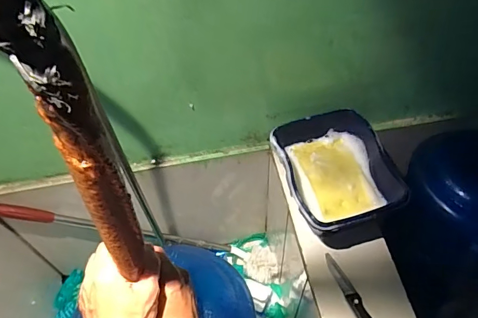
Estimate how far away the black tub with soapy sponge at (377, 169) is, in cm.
64.3
